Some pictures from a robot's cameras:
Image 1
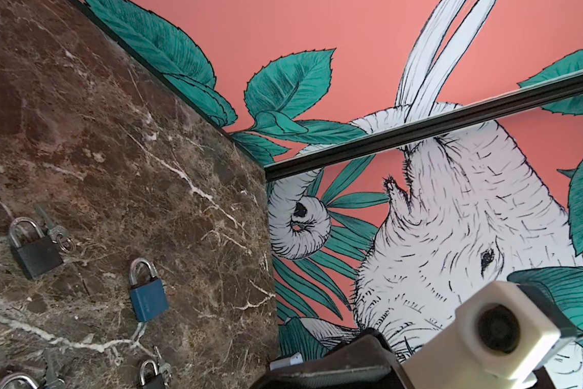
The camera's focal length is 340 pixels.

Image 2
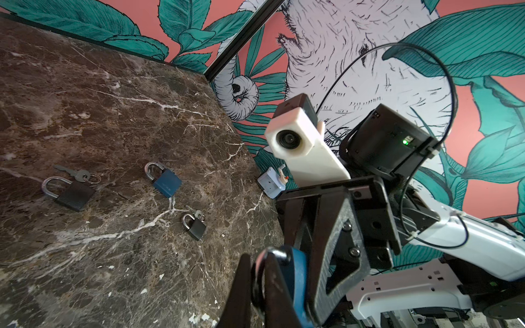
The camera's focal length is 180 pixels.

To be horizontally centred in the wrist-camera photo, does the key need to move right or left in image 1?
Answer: right
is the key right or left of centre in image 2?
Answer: left
